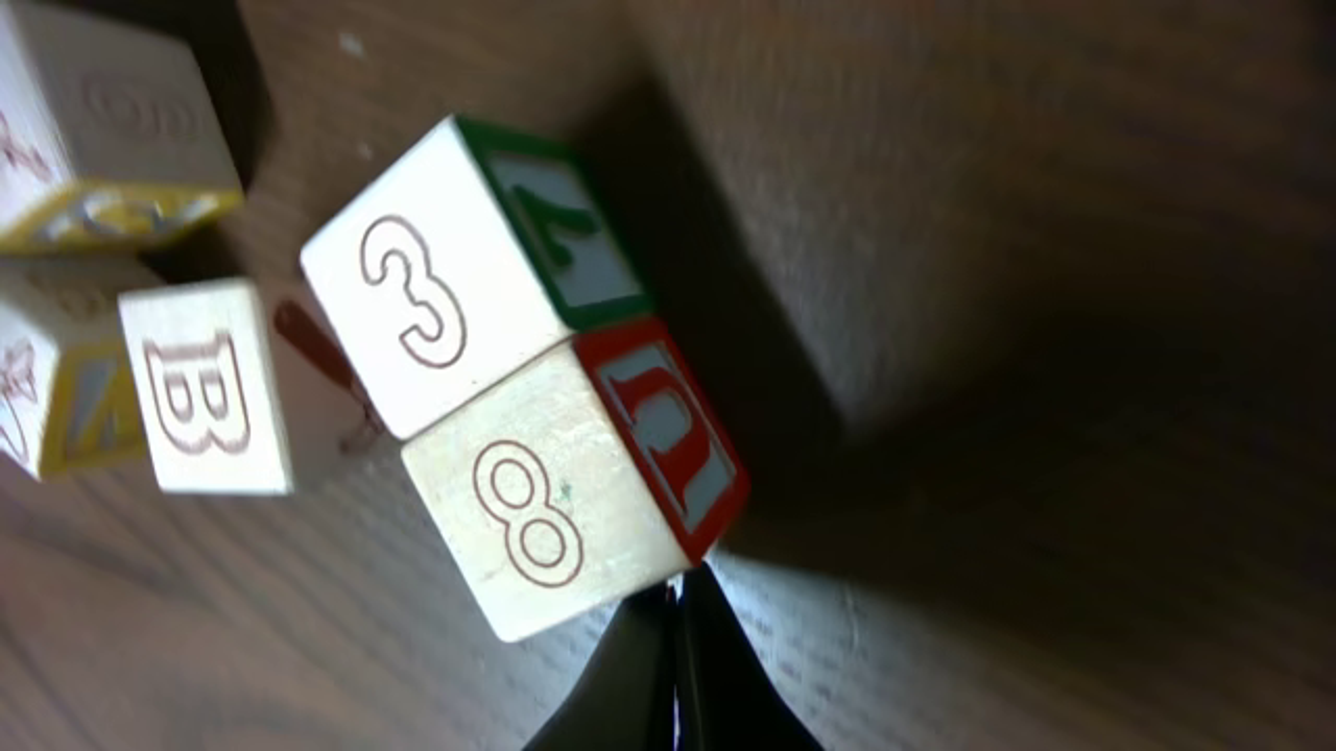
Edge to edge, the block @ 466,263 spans 0.039 m.
